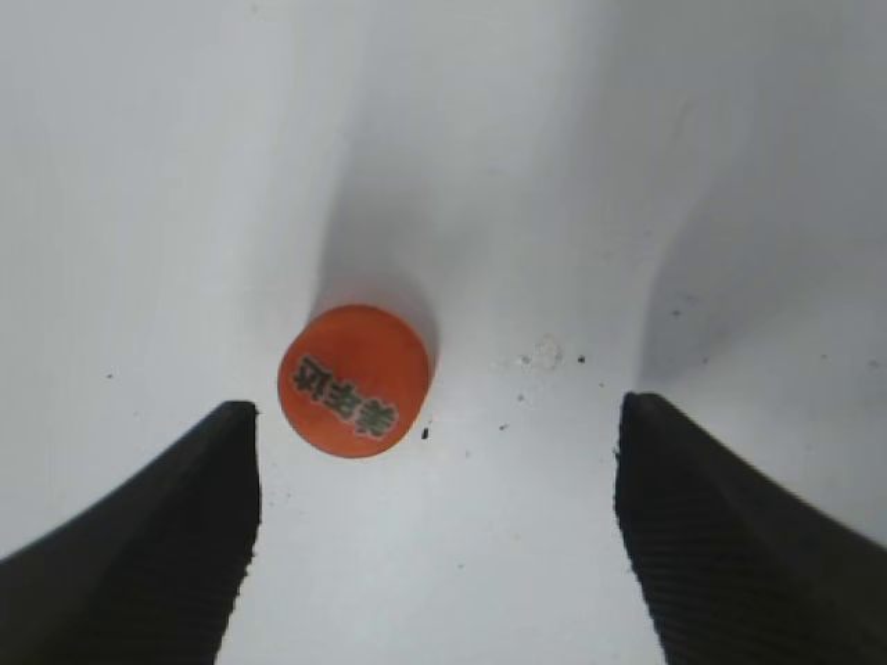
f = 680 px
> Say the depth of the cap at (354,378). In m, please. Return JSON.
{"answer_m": 0.121}
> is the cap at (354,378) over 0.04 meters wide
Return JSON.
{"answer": false}
